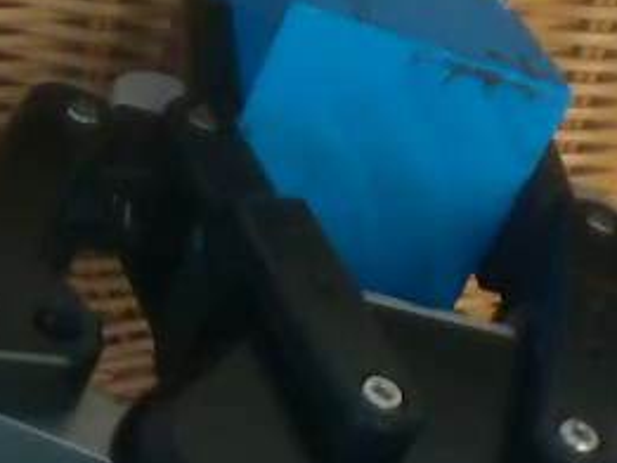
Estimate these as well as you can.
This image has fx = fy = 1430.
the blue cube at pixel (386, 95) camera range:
20.3 cm
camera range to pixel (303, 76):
20.1 cm
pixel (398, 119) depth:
20.5 cm
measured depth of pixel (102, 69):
28.8 cm
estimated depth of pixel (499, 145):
20.9 cm
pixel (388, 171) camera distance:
20.8 cm
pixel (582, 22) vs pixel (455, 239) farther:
Pixel (582, 22)
